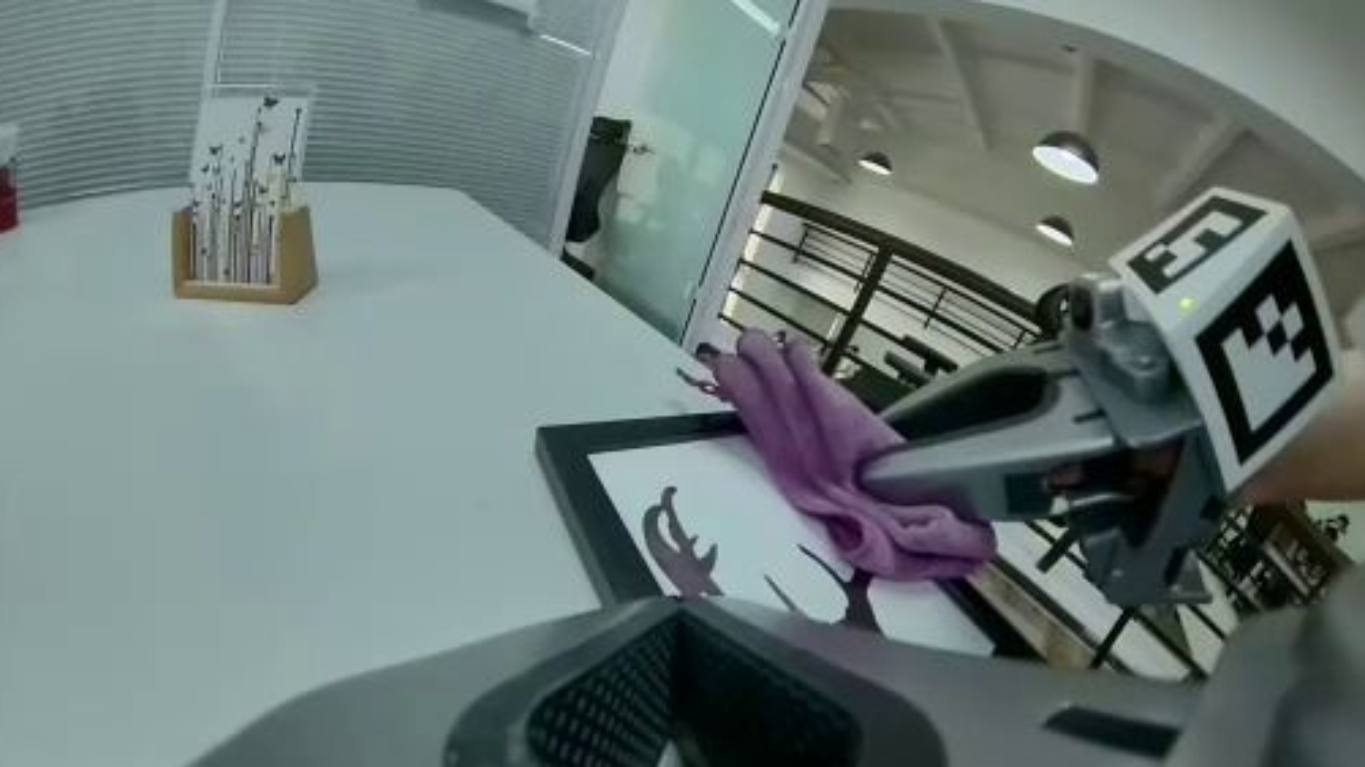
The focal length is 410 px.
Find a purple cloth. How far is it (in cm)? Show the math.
Location: (814, 431)
Endpoints: (799, 506), (884, 422)
Size in pixels = √((884 − 799)² + (506 − 422)²) = 120 px
Real size ≈ 5.4 cm
Distance = focal length × real size / size in pixels = 410 × 5.4 / 120 = 18.4 cm
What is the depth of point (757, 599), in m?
0.132
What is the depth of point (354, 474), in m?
0.130
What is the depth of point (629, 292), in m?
2.536
